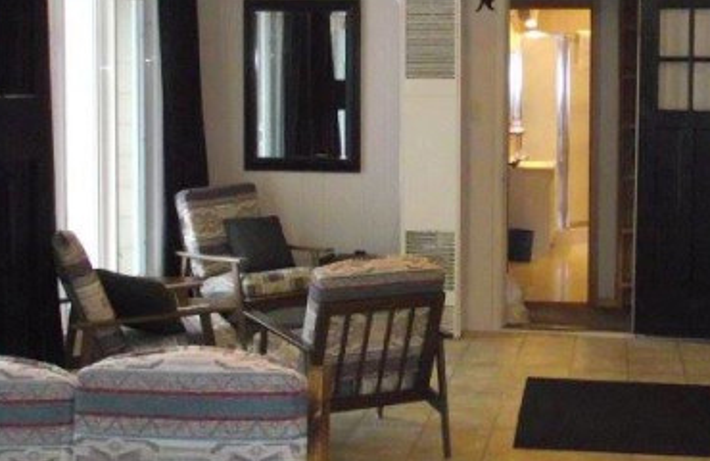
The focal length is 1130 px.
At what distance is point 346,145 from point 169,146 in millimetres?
1093

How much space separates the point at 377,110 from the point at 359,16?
594 mm

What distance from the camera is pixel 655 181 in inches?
261

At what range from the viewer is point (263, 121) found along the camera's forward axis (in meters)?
7.18

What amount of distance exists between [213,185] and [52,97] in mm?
1788

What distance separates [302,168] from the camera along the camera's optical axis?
282 inches

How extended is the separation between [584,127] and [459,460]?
6.50 m

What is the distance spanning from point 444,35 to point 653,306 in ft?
6.79

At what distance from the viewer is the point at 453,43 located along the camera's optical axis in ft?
21.6

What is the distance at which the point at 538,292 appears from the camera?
8.56 m

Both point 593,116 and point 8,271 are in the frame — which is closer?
point 8,271

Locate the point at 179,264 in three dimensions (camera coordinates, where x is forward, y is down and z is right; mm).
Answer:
(6914, 197, -1056)

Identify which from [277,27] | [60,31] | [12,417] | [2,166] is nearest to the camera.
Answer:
[12,417]

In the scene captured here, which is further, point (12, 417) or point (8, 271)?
point (8, 271)

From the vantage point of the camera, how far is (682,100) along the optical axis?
661 centimetres

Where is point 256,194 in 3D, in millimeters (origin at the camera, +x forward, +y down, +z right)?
(6885, -219, -596)

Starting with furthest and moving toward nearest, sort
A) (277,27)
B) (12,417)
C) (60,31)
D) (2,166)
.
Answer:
(277,27), (60,31), (2,166), (12,417)

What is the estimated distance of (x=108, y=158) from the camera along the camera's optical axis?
254 inches

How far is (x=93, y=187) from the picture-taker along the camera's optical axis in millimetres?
6279

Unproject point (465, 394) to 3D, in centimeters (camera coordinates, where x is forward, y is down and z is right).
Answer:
(573, 82, 56)

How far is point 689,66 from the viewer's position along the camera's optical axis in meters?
6.57

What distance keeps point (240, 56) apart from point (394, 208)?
4.50 ft

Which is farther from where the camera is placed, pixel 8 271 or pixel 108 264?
pixel 108 264
